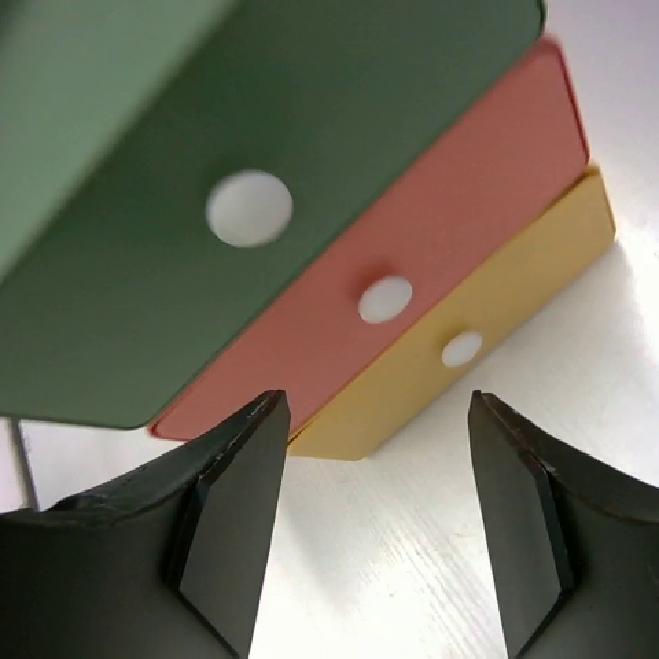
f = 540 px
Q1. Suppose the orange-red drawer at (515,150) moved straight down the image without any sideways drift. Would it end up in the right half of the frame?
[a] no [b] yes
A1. b

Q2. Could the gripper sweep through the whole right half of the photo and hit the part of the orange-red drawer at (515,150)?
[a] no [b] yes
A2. b

